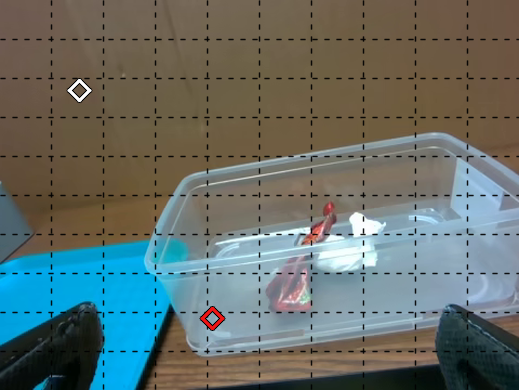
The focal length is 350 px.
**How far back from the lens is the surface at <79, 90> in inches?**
Around 23.1 inches

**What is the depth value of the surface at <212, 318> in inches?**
Around 11.7 inches

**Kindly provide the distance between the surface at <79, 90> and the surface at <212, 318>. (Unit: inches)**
Around 18.8 inches

